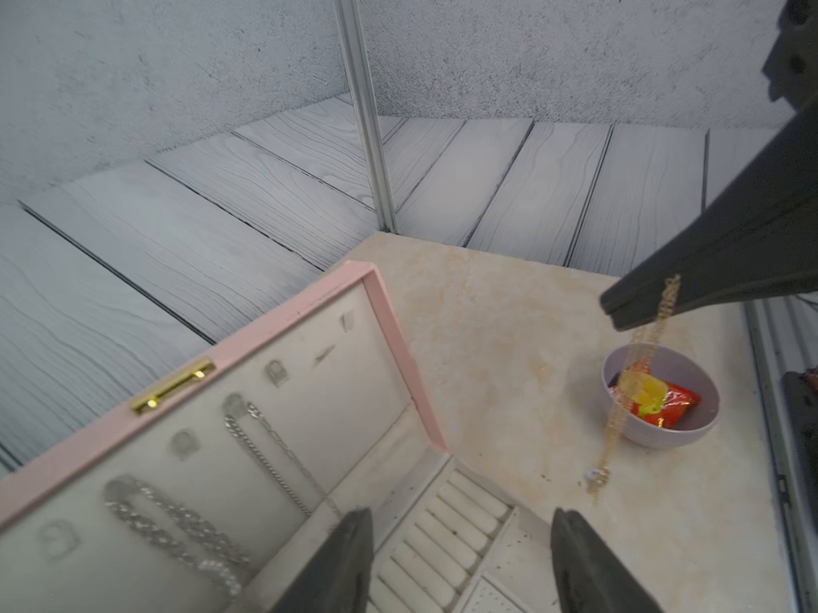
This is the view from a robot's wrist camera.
Question: If the camera wanted to lean toward the jewelry box at [179, 512], which way would it lean, right or left?
Answer: left

Question: If the photo were mistakenly rotated 180 degrees and then flipped left-to-right, which side of centre would the bowl at [673, 367] be on, right or left?
Answer: right

